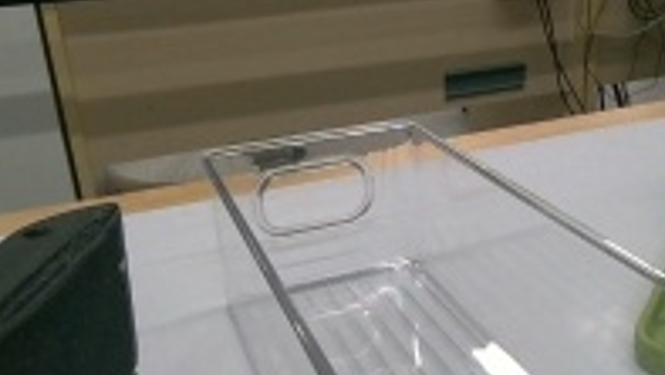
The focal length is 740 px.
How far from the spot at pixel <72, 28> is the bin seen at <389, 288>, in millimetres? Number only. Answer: 1201
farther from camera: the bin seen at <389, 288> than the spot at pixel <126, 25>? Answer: no
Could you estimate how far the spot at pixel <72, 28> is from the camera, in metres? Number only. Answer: 1.380
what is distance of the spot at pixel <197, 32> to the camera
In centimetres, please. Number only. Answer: 145.3
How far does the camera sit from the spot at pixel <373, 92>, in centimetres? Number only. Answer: 161.5
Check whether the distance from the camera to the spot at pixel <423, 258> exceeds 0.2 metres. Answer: yes
